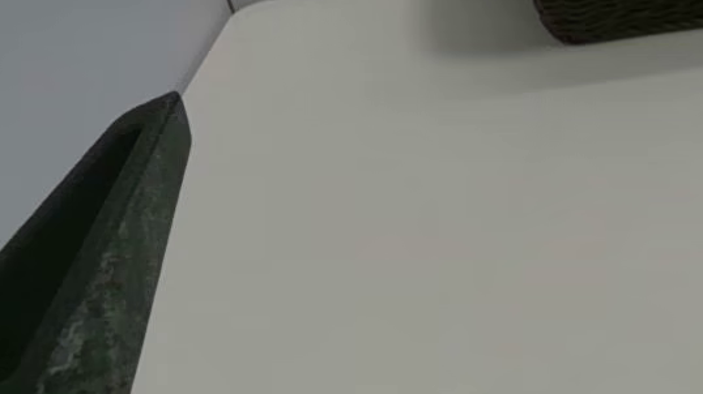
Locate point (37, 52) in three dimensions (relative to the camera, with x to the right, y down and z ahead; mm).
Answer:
(-163, -76, 454)

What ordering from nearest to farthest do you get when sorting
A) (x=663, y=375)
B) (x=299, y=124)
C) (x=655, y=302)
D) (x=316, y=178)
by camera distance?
1. (x=663, y=375)
2. (x=655, y=302)
3. (x=316, y=178)
4. (x=299, y=124)

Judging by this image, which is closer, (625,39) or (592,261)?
(592,261)

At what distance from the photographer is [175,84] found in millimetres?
603

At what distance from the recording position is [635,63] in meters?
0.479

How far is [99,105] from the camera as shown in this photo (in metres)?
0.503

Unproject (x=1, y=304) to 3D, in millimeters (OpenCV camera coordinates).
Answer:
(-33, 10, 85)

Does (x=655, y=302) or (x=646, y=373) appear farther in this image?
(x=655, y=302)

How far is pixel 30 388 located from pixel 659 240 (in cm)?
32.9

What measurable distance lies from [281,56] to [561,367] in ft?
1.162

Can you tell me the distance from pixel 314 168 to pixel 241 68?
162 millimetres

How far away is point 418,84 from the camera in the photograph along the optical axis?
0.525m

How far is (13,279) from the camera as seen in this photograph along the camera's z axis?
0.288ft

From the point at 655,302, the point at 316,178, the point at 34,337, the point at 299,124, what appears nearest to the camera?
the point at 34,337

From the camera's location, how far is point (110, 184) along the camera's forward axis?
0.330 ft

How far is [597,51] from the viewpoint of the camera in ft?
1.646

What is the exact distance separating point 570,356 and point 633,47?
0.803 ft

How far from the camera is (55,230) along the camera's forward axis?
93 millimetres

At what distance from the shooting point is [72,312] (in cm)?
8.3

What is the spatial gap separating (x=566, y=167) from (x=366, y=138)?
123 mm

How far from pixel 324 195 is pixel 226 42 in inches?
9.55

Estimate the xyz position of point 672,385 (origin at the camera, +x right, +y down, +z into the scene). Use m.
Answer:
(0.117, 0.069, 0.303)

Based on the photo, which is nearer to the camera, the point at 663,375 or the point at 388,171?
the point at 663,375
